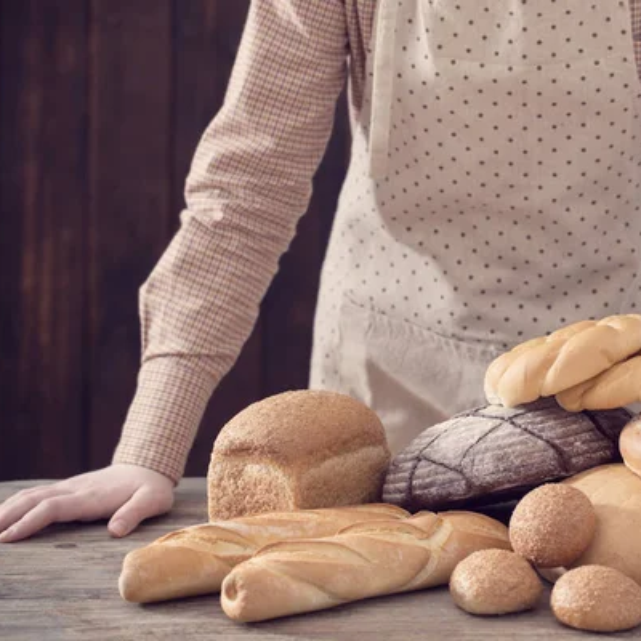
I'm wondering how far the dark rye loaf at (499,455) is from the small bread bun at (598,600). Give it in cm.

23 centimetres

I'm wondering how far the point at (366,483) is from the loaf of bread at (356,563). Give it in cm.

25 centimetres

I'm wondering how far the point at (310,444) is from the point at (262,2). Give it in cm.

69 centimetres

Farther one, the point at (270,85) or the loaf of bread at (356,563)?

the point at (270,85)

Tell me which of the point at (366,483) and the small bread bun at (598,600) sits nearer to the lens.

the small bread bun at (598,600)

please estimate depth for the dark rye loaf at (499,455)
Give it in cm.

166 centimetres

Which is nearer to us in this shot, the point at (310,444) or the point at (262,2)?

the point at (310,444)

